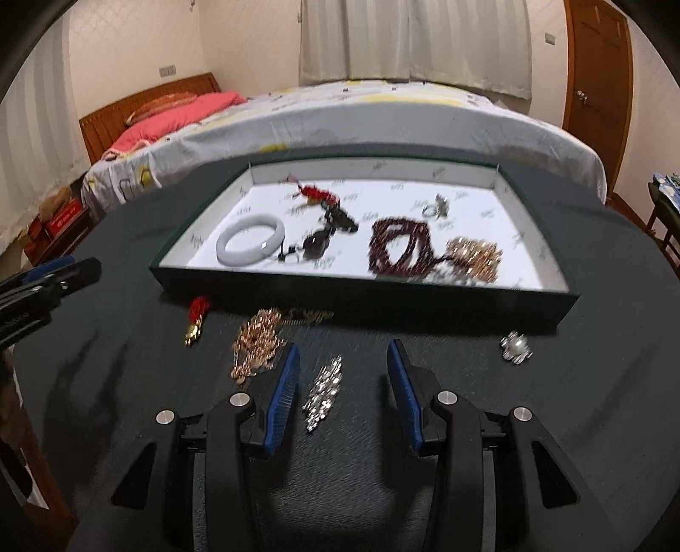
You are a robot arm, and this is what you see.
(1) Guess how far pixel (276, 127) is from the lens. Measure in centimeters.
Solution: 52.6 cm.
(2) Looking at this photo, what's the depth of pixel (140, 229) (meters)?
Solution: I'd estimate 0.311 m.
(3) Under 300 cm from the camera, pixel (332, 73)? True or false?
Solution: True.
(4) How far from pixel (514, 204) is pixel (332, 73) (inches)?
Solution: roughly 73.8 in
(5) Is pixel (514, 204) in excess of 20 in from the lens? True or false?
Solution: False.
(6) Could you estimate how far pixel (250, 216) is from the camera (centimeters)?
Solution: Close to 25.4 cm.
